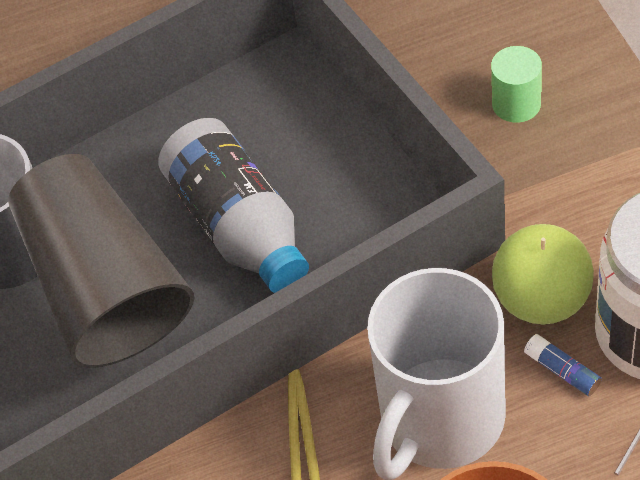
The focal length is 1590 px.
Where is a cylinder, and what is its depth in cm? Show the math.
Pixel: (516, 84)
Opposite edges: (516, 46), (516, 122)
Span in the image = 122 − 46 = 76 px
Physical span ≈ 5.3 cm
Distance from the camera = focal length × physical span ÷ span in the image = 1590 × 5.3 ÷ 76 = 110.9 cm
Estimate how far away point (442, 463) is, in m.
0.97
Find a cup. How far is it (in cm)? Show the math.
Pixel: (96, 263)
Opposite edges: (62, 155), (142, 351)
Span in the image = √((142 − 62)² + (351 − 155)²) = 212 px
Physical span ≈ 13.1 cm
Distance from the camera = focal length × physical span ÷ span in the image = 1590 × 13.1 ÷ 212 = 98.2 cm
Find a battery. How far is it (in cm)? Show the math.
Pixel: (562, 365)
Opposite edges: (528, 341), (596, 388)
Span in the image = √((596 − 528)² + (388 − 341)²) = 83 px
Physical span ≈ 5.2 cm
Distance from the camera = focal length × physical span ÷ span in the image = 1590 × 5.2 ÷ 83 = 99.6 cm
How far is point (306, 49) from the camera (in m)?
1.17
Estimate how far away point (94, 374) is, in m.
1.03
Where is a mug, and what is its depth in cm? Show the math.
Pixel: (436, 345)
Opposite edges: (375, 375), (504, 370)
Span in the image = √((504 − 375)² + (375 − 370)²) = 129 px
Physical span ≈ 7.5 cm
Distance from the camera = focal length × physical span ÷ span in the image = 1590 × 7.5 ÷ 129 = 92.4 cm
